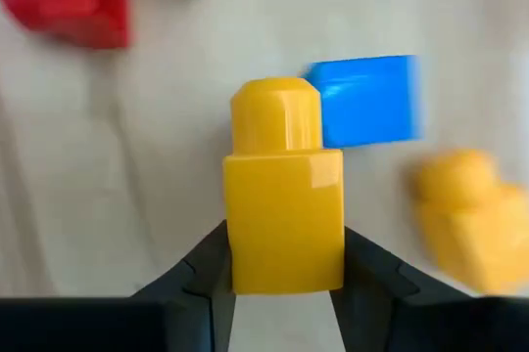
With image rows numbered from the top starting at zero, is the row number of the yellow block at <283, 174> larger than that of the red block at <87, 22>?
Yes
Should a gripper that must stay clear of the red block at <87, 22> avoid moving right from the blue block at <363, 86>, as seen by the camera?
No
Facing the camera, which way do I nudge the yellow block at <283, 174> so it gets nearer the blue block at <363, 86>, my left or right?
Left
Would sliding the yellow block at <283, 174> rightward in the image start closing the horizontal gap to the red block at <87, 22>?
No
